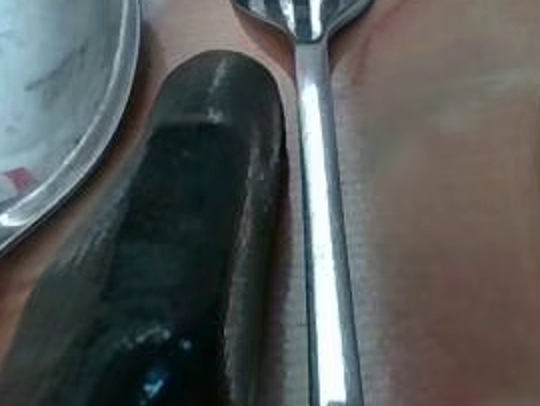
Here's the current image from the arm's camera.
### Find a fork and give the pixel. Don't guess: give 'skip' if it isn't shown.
(307, 61)

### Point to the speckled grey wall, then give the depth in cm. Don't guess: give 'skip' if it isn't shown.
skip

